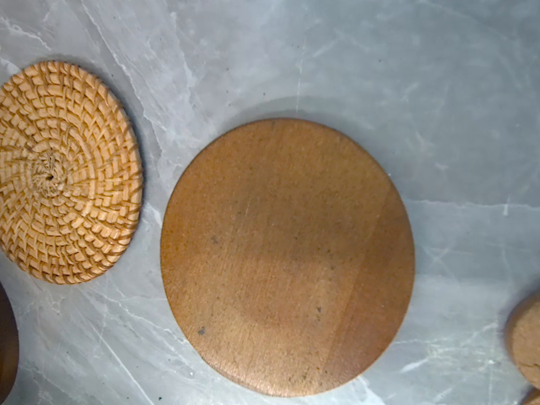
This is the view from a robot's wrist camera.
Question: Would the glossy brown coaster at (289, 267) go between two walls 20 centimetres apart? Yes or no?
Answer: Yes

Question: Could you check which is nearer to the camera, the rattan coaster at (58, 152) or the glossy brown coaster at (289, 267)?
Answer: The glossy brown coaster

